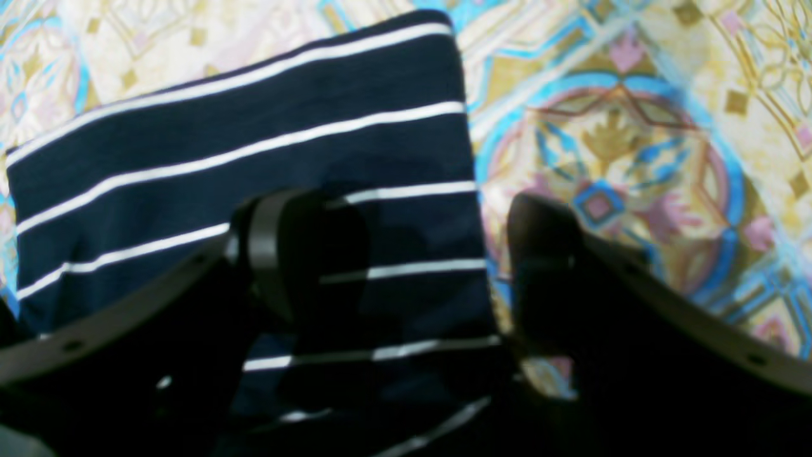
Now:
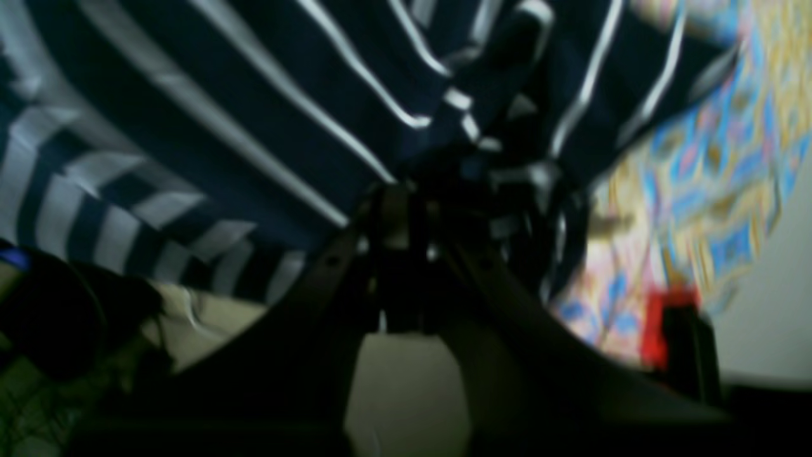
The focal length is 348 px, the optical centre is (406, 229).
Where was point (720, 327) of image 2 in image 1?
out of view
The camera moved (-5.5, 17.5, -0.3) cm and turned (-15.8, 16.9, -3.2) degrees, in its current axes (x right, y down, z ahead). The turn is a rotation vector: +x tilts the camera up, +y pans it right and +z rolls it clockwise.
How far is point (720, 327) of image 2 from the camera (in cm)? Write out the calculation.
Same point in image 1: out of view, so can't triangulate
Estimated depth ≈ 24.3 cm
